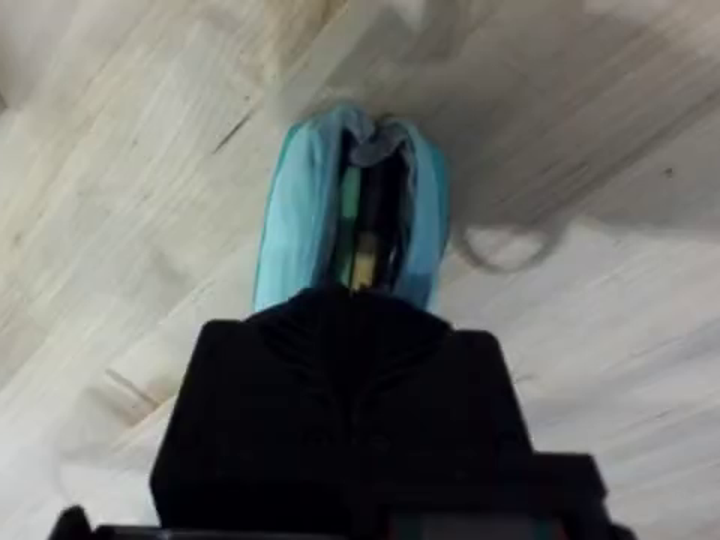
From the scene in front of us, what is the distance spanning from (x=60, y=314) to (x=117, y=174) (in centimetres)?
13.1

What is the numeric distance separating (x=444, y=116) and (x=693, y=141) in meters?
0.104

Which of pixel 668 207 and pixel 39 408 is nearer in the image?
pixel 668 207

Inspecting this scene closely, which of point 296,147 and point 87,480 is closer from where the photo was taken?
point 296,147

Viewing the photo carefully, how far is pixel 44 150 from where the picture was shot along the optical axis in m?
0.300

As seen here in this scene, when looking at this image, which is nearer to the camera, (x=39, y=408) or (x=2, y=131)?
(x=2, y=131)

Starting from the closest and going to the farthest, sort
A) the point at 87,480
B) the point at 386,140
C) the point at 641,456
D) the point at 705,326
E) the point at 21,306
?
the point at 386,140 → the point at 705,326 → the point at 641,456 → the point at 21,306 → the point at 87,480

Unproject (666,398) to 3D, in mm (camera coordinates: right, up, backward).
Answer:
(170, -71, -311)

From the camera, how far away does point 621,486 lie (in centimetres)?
35.7

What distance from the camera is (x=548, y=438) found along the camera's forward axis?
1.132ft

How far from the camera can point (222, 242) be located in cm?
31.1

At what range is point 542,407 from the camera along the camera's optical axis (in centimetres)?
33.2

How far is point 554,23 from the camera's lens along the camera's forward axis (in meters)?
0.220

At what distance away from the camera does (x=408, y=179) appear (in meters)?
0.232

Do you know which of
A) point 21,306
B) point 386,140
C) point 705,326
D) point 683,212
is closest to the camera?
point 386,140

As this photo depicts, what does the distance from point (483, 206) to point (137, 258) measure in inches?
8.13

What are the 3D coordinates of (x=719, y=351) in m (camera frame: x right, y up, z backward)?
(0.184, -0.042, -0.288)

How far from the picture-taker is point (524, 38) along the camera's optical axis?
0.225 m

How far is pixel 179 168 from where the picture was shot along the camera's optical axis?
0.289 m

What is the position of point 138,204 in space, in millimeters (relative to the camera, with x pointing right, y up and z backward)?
(-126, 37, -308)

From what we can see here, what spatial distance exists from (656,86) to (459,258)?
0.377ft

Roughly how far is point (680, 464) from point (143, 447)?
38.1cm

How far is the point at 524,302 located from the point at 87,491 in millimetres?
431
